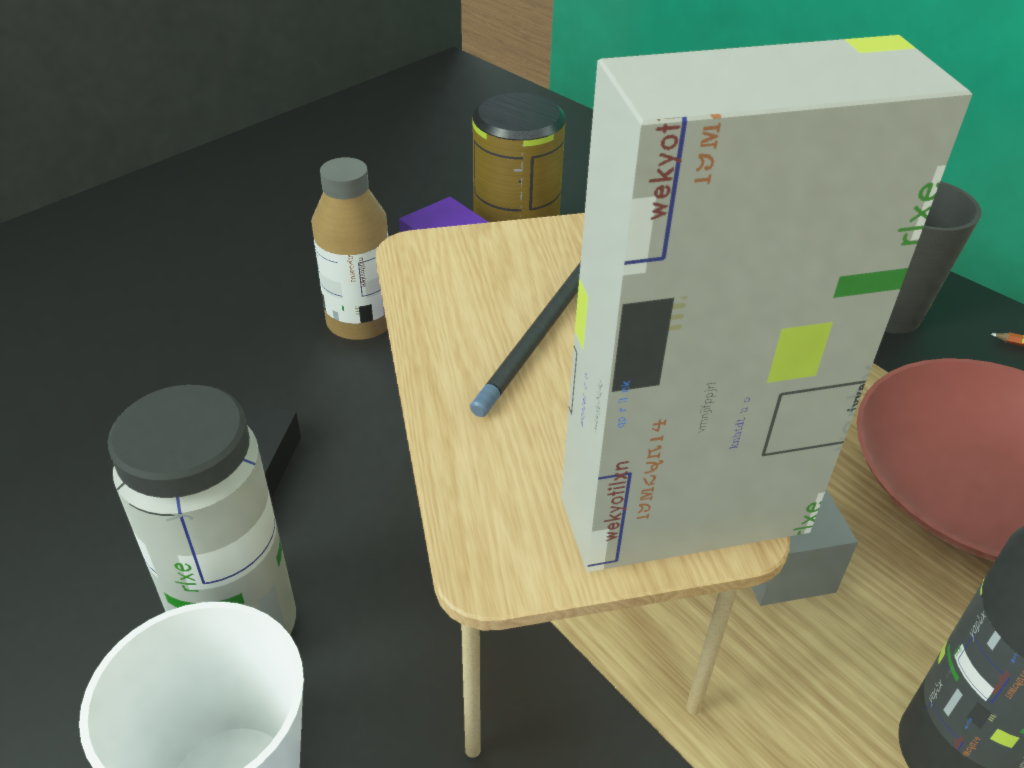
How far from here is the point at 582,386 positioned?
320 millimetres

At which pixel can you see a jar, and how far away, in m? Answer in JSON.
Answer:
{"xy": [200, 501], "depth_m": 0.394}

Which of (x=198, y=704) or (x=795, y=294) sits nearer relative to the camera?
(x=795, y=294)

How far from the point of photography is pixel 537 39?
9.495ft

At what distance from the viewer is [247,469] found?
409 millimetres

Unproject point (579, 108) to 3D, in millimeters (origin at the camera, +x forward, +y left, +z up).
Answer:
(940, -67, 272)

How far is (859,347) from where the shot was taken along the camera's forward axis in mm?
302

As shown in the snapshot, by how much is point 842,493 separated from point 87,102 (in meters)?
0.653

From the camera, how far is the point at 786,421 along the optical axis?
31.9cm

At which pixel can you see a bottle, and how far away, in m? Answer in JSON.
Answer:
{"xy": [349, 250], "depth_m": 0.624}

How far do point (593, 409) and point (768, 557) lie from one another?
0.103m

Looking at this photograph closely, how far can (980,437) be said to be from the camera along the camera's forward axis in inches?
23.96

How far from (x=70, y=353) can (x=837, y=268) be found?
554mm

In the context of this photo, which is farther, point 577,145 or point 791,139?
point 577,145

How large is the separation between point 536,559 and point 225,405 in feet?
0.505

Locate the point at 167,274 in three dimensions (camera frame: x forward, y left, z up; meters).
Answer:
(0.728, 0.263, 0.084)

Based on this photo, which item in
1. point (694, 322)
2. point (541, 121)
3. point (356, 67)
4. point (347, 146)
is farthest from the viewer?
point (356, 67)

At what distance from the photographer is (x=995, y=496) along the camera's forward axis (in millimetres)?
572

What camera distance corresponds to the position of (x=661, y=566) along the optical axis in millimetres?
356
